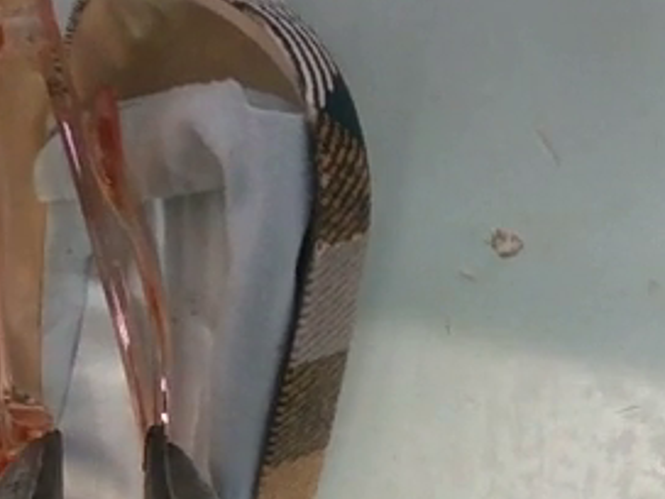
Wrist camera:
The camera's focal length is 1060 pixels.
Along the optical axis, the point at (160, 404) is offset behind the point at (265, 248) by 2.4 centimetres.
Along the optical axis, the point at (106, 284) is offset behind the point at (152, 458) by 2.3 centimetres.
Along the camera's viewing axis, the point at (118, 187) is 15.3 centimetres out.
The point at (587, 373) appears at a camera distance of 14.9 centimetres.
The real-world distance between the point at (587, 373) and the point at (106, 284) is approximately 6.8 centimetres.
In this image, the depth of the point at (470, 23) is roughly 13.9 centimetres.
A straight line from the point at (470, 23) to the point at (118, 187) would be 5.3 centimetres long.
